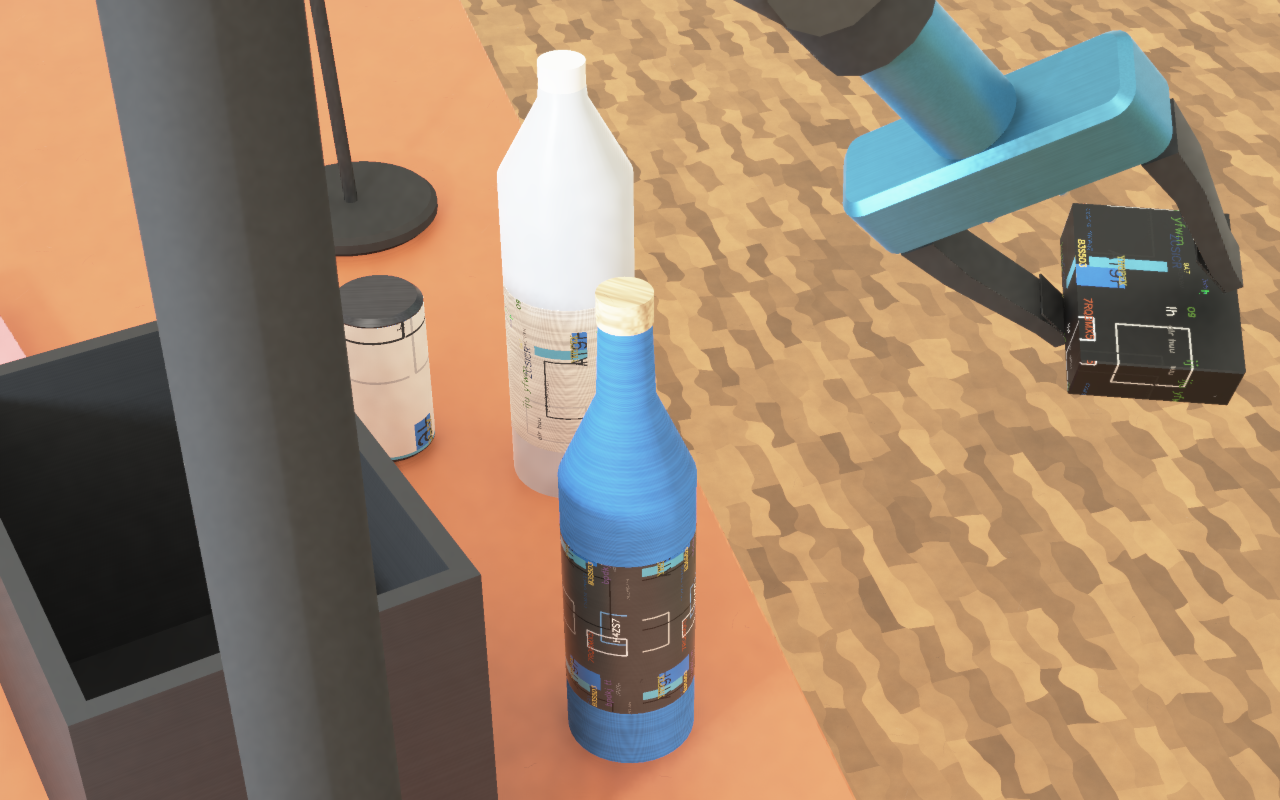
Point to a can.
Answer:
(389, 362)

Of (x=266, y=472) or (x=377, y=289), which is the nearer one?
(x=266, y=472)

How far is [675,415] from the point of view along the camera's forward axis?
2996 mm

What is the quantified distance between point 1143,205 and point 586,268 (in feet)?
8.468

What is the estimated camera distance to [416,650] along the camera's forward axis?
0.892m

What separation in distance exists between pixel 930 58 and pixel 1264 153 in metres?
3.239

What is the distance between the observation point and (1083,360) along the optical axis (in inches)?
32.59

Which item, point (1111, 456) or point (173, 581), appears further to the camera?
point (1111, 456)

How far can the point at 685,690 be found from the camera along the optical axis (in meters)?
1.076

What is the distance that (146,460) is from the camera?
1.107 meters

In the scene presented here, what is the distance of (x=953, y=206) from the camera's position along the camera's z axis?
2.542ft

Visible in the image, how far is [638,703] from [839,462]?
185.9cm

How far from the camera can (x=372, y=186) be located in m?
1.626

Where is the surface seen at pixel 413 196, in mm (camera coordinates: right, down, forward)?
(-197, -177, 1611)

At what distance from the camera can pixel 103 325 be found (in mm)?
1479

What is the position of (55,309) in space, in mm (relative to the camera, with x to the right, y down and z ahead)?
(-473, -73, 1499)

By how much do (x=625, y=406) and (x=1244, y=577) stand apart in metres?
1.922

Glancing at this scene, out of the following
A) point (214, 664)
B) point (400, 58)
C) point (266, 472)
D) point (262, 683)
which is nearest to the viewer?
point (266, 472)
